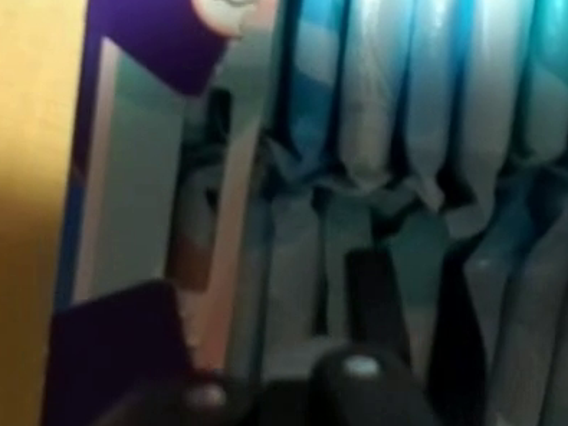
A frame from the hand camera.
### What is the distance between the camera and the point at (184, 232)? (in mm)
about 172 millimetres

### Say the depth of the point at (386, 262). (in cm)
about 15.8 centimetres

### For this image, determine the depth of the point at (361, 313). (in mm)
about 144 millimetres

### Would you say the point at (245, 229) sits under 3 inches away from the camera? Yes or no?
no

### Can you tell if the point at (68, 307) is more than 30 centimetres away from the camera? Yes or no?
no

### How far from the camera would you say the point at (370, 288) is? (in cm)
about 15.0 centimetres

